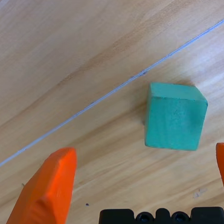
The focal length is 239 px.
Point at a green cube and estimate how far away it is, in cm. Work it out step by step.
Position in the image: (174, 115)
Endpoints: (146, 114), (204, 119)
Size in pixels = sqrt((204 - 146)**2 + (119 - 114)**2) = 58 px
True size ~ 4.2 cm
Depth = focal length * true size / size in pixels = 239 * 4.2 / 58 = 17.3 cm
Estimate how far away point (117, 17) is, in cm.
17.8
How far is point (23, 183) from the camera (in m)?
0.25
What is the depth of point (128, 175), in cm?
24.4
